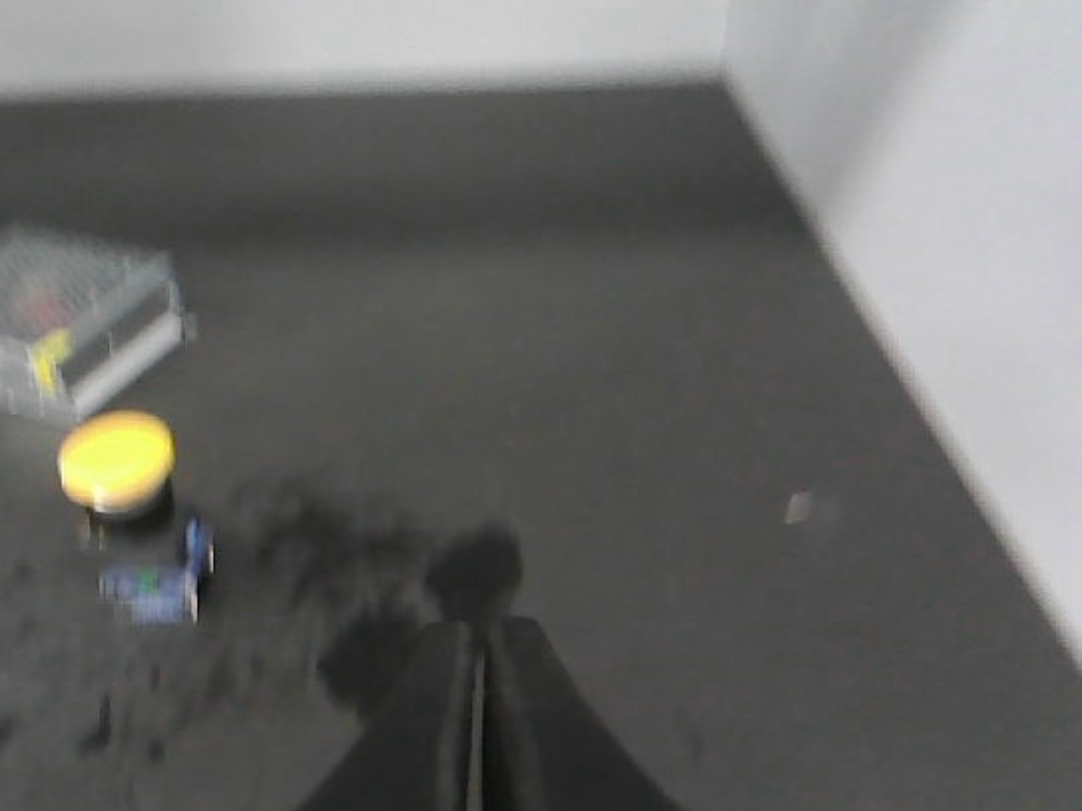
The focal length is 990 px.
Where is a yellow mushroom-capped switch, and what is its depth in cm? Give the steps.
Pixel: (116, 459)
Endpoints: (58, 462), (174, 462)
Apparent size = 174 - 58 = 116 px
Physical size ~ 4.0 cm
Depth = focal length * physical size / apparent size = 990 * 4.0 / 116 = 34.1 cm
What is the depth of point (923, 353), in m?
0.484
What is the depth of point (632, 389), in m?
0.498
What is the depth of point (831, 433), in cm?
46.6
